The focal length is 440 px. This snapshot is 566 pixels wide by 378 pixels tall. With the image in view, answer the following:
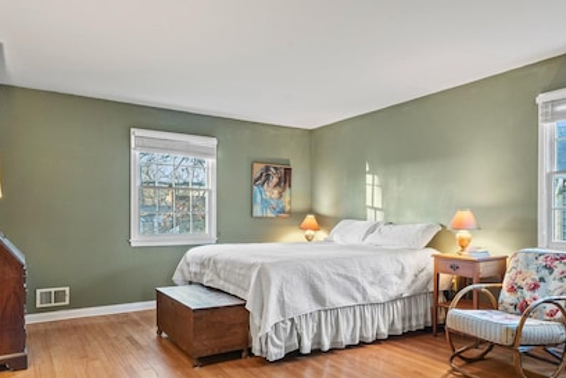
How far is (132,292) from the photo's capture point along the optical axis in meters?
5.49

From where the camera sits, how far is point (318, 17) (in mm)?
3101

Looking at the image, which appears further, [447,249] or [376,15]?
[447,249]

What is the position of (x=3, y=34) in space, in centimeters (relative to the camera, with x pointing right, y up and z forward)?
(-205, 114, 366)

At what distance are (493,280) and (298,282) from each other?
1.85 m

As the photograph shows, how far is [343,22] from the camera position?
3.17 metres

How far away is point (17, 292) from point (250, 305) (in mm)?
1709

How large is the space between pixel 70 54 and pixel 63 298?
262cm

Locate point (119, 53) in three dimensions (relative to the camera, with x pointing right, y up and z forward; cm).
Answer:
(-133, 112, 395)

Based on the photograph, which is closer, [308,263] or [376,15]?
[376,15]

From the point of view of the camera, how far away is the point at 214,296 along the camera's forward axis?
12.6 ft

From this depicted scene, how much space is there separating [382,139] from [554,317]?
123 inches

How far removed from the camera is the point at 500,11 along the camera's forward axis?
112 inches

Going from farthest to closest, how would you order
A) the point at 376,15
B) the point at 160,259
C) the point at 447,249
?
1. the point at 160,259
2. the point at 447,249
3. the point at 376,15

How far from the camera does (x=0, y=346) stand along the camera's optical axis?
137 inches

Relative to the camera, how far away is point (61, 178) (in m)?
5.22

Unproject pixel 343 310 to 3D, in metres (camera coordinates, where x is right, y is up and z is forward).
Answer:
(0.53, -1.05, 3.75)

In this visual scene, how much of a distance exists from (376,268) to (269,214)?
2.80m

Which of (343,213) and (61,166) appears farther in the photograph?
(343,213)

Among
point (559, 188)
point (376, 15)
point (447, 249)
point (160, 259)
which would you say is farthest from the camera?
point (160, 259)

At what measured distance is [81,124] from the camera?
5353 millimetres

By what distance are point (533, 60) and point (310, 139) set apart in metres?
3.72

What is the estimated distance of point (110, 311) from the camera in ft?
17.5
